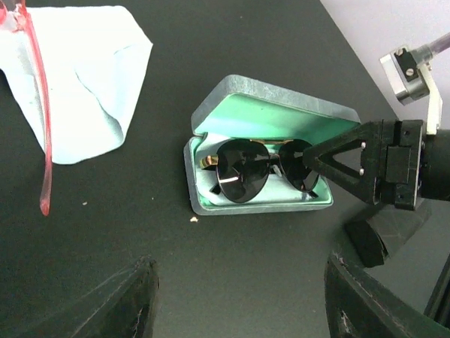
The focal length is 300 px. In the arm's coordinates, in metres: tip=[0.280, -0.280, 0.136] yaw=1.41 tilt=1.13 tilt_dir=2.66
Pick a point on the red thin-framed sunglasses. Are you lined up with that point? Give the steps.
Red thin-framed sunglasses: pixel (46, 137)
Going straight down, the gripper lands at: (132, 312)
Gap right in the picture ≈ -0.080 m
Gap up in the picture ≈ 0.100 m
Picture right, in the arm's axes = (cos(yaw), sin(yaw)) = (cos(1.41), sin(1.41)) = (0.160, 0.987)
Picture up, in the arm's axes = (-sin(yaw), cos(yaw)) = (-0.987, 0.160)
Move = gap right * picture right + gap up * picture up = -0.080 * (0.160, 0.987) + 0.100 * (-0.987, 0.160) = (-0.112, -0.063) m
New position = tip + move = (0.280, -0.280) + (-0.112, -0.063) = (0.168, -0.343) m
Distance to move = sqrt((-0.112)^2 + (-0.063)^2) = 0.129 m
Lined up (within 0.02 m)? 0.129 >= 0.02, so no
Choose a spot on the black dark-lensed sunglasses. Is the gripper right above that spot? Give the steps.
Black dark-lensed sunglasses: pixel (240, 175)
Going straight down, the gripper lands at: (132, 312)
Gap right in the picture ≈ 0.064 m
Gap up in the picture ≈ 0.112 m
Picture right, in the arm's axes = (cos(yaw), sin(yaw)) = (cos(1.41), sin(1.41)) = (0.160, 0.987)
Picture up, in the arm's axes = (-sin(yaw), cos(yaw)) = (-0.987, 0.160)
Move = gap right * picture right + gap up * picture up = 0.064 * (0.160, 0.987) + 0.112 * (-0.987, 0.160) = (-0.100, 0.081) m
New position = tip + move = (0.280, -0.280) + (-0.100, 0.081) = (0.180, -0.199) m
Distance to move = sqrt((-0.100)^2 + 0.081^2) = 0.129 m
Lined up (within 0.02 m)? 0.129 >= 0.02, so no
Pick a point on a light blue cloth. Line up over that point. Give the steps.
Light blue cloth: pixel (83, 84)
Going straight down, the gripper lands at: (132, 312)
Gap right in the picture ≈ -0.073 m
Gap up in the picture ≈ 0.155 m
Picture right, in the arm's axes = (cos(yaw), sin(yaw)) = (cos(1.41), sin(1.41)) = (0.160, 0.987)
Picture up, in the arm's axes = (-sin(yaw), cos(yaw)) = (-0.987, 0.160)
Move = gap right * picture right + gap up * picture up = -0.073 * (0.160, 0.987) + 0.155 * (-0.987, 0.160) = (-0.165, -0.047) m
New position = tip + move = (0.280, -0.280) + (-0.165, -0.047) = (0.115, -0.327) m
Distance to move = sqrt((-0.165)^2 + (-0.047)^2) = 0.172 m
Lined up to begin with (within 0.02 m)? 0.172 >= 0.02, so no
